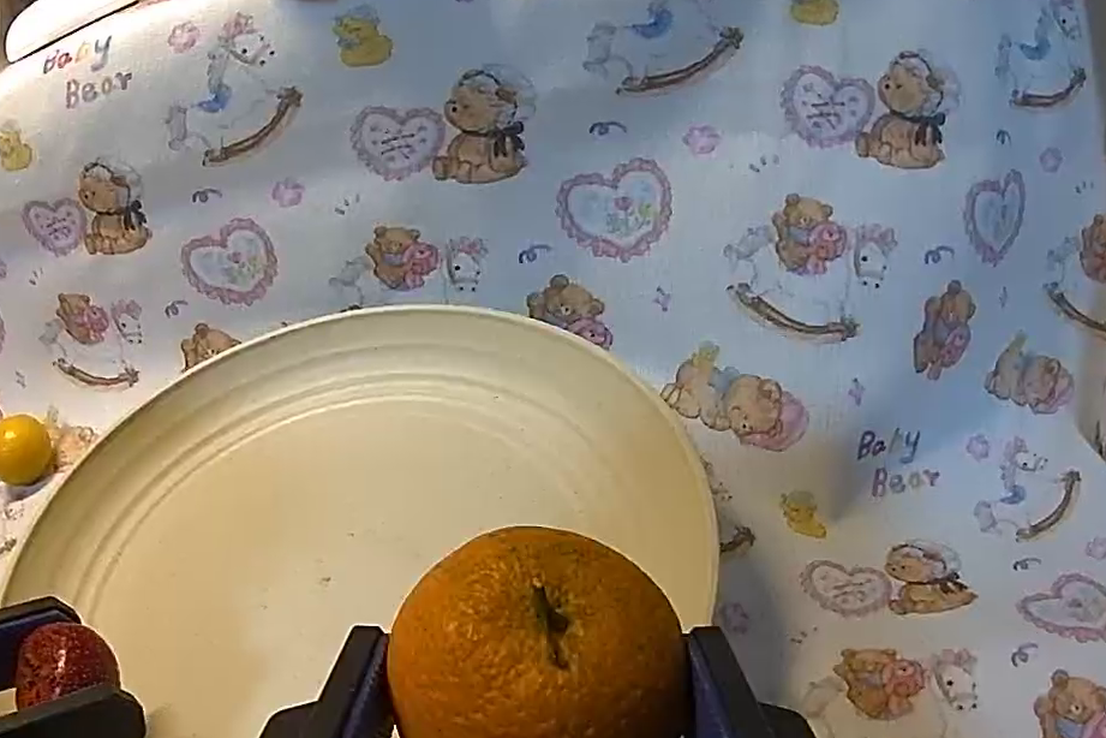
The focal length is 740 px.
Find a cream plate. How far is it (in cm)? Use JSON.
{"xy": [273, 503], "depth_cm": 21.0}
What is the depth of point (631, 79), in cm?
19.5
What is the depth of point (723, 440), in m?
0.24
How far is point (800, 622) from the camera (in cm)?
19.0
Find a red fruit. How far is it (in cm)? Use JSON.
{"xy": [59, 660], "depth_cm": 12.3}
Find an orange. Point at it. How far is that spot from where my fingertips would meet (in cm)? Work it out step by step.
Where the fingertips would meet: pixel (544, 657), depth: about 12.9 cm
Orange: pixel (539, 692), depth: about 9.6 cm
Ahead = object depth - fingertip depth = 9.6 - 12.9 = -3.3 cm
Right of the fingertips: about -0.1 cm
Down from the fingertips: about -0.5 cm
Distance = sqrt(ahead^2 + right^2 + down^2) = sqrt((-3.3)^2 + (-0.1)^2 + (-0.5)^2) = 3.3 cm
